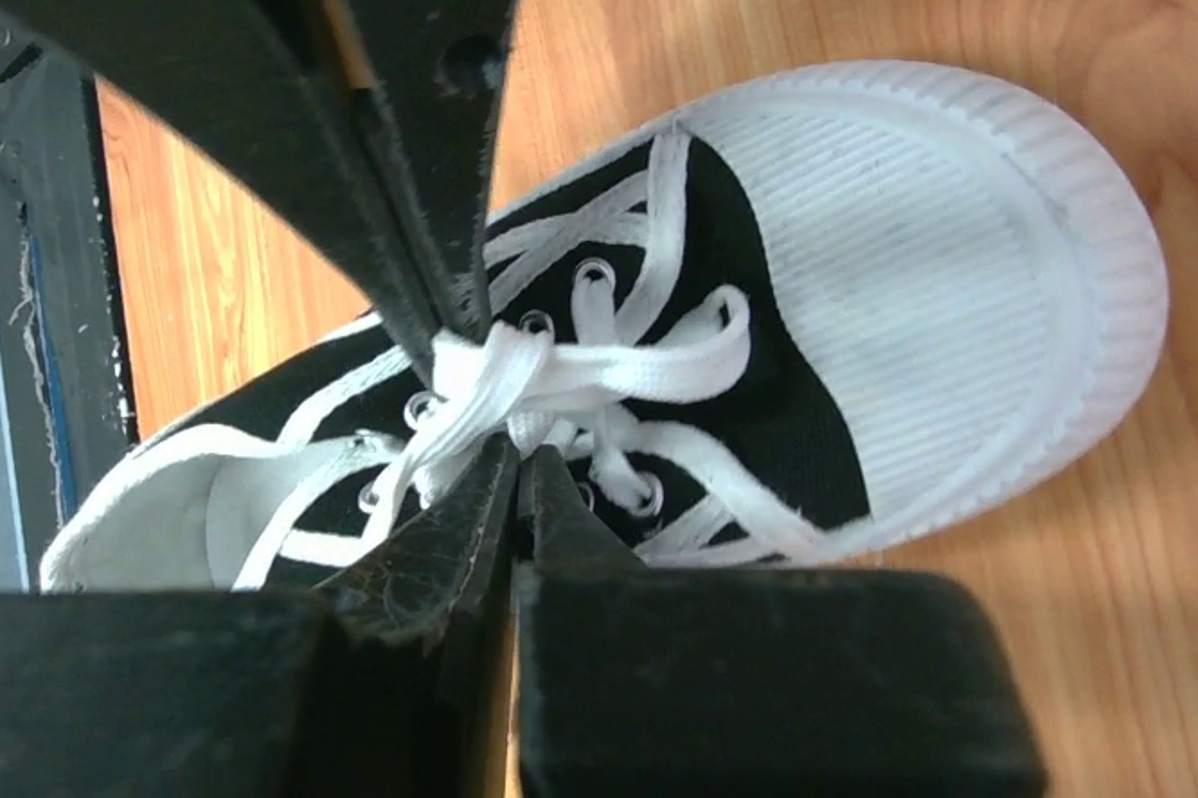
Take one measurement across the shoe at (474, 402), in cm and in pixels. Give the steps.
True size ~ 22.0 cm
Edges: (85, 504), (1152, 227)
Size in pixels = sqrt((1152 - 85)**2 + (504 - 227)**2) = 1102 px
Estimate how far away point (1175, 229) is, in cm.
13.0
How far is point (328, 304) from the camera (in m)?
0.259
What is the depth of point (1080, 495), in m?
0.139
